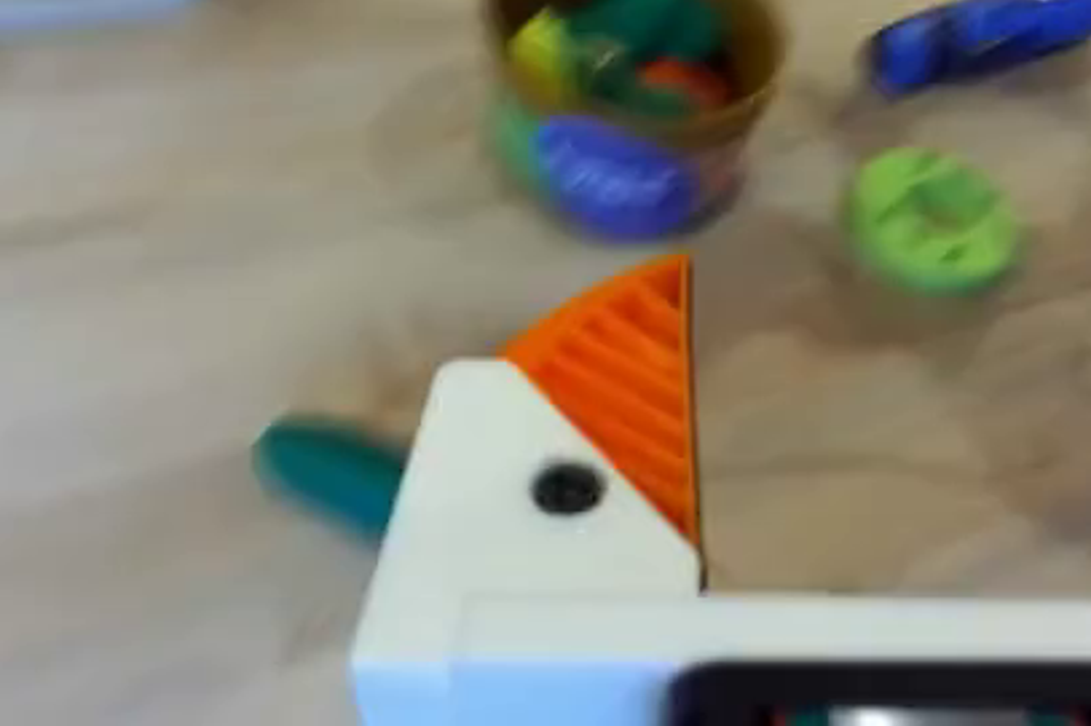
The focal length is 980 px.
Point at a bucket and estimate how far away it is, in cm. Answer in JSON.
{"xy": [636, 175], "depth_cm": 42.3}
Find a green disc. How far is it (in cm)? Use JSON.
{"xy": [928, 218], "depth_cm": 52.8}
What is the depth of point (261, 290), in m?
0.422
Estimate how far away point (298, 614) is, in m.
0.348
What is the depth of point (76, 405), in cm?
37.6
